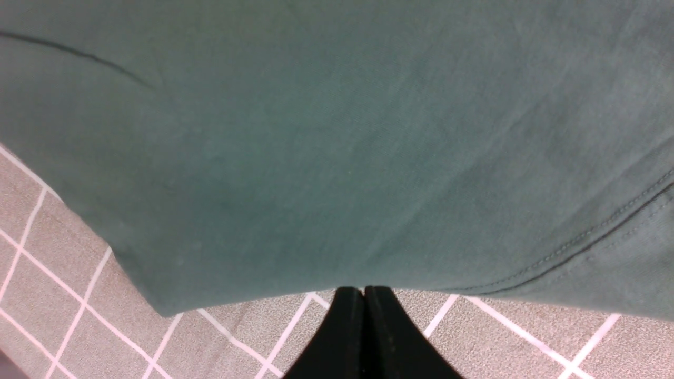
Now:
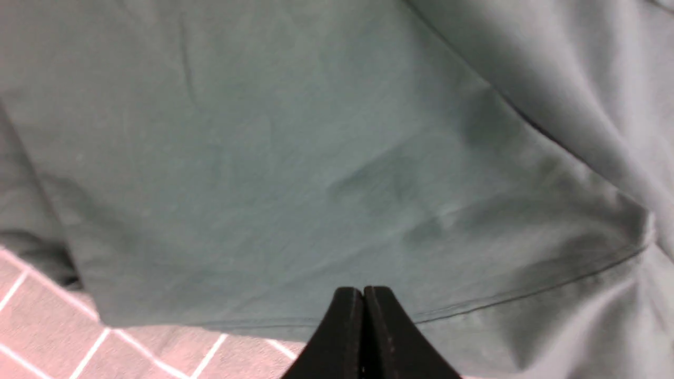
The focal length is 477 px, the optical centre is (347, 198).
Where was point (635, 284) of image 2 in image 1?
out of view
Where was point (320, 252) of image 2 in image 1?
[459, 136]
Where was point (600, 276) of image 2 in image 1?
out of view
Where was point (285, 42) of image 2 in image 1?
out of view
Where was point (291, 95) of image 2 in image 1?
out of view
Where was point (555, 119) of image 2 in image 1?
out of view
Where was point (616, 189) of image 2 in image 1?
out of view
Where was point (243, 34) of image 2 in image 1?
out of view
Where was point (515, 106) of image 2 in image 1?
out of view
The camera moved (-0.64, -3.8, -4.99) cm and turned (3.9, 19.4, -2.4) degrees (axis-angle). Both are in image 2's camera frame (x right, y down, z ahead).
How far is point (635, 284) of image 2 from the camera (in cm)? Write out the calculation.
Match in image 1: out of view, so can't triangulate
Estimated depth ≈ 24.8 cm
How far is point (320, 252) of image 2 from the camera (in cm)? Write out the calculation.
Match in image 1: (459, 136)
Lens distortion: small
Without the rotation = (459, 136) rotated by (-3.9, -19.4, 2.4) degrees = (297, 171)
Shift in y = 171 − 252 = -81 px
Pixels from centre = 171 − 198 = -27 px
Depth = (focal length × move down − pixels from centre × move ahead) / shift = (477 × (-3.8) − (-27) × (-4.99)) / (-81) = (-1812.6 − 134.73) / (-81) = -1947.33 / (-81) = 24.0 cm
